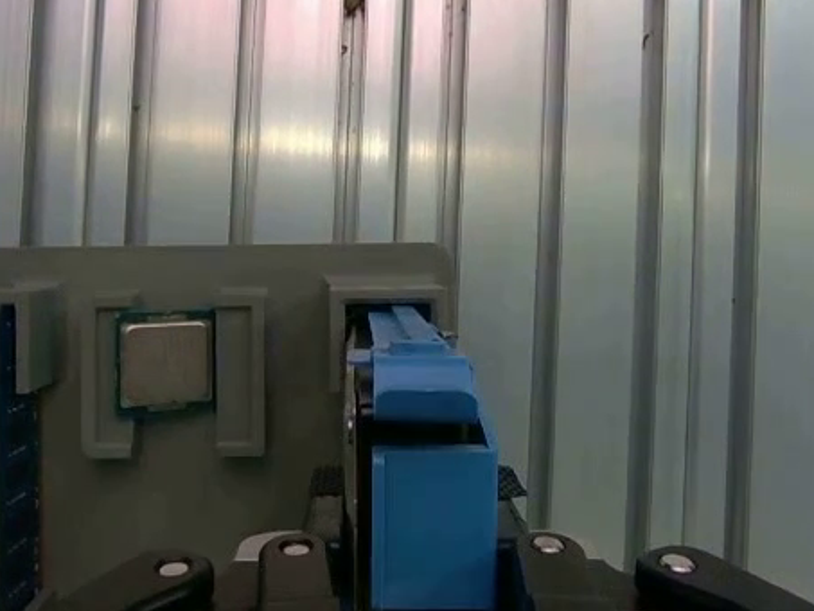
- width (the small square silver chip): 1.2 in
